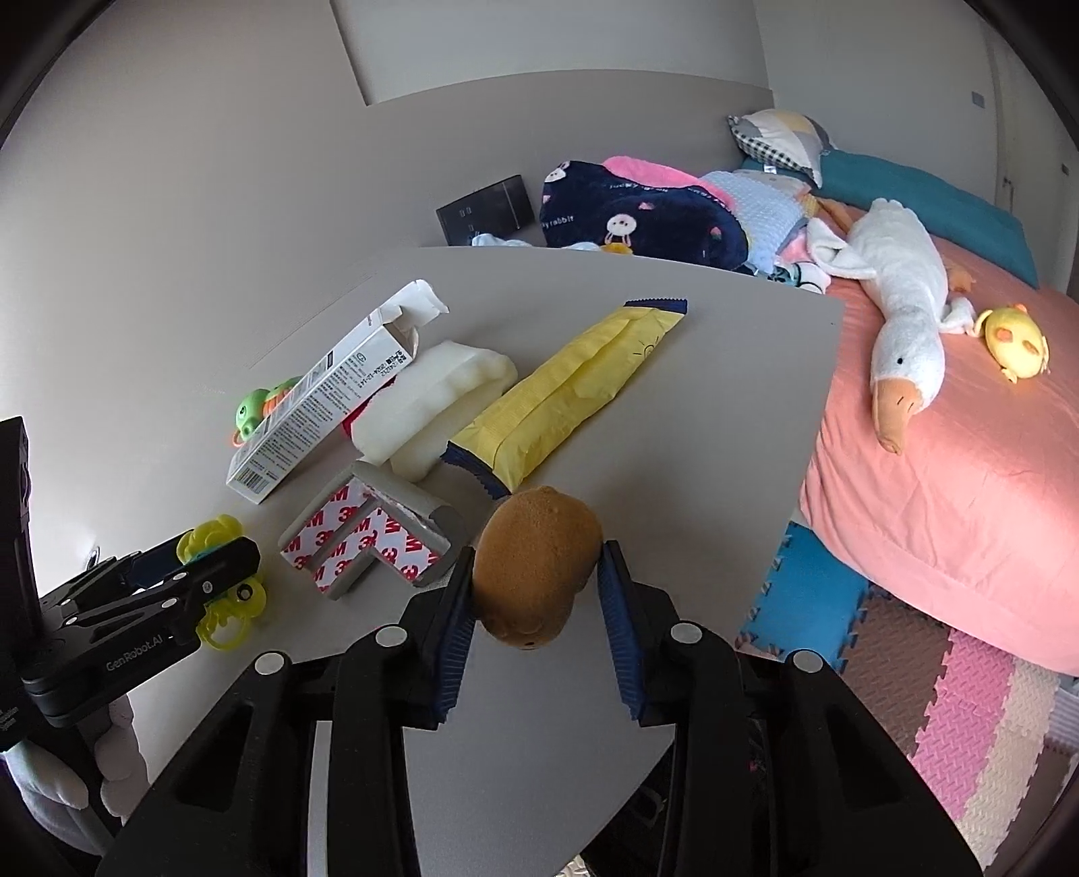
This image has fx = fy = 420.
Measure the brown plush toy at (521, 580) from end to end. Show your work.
Real size ≈ 4.4 cm
Endpoints: (494, 636), (565, 495)
Apparent size = sqrt((565 - 494)^2 + (636 - 495)^2) = 158 px
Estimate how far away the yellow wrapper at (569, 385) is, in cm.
19.2
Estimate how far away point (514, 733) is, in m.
0.111
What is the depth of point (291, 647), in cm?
14.6
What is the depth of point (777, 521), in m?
0.138
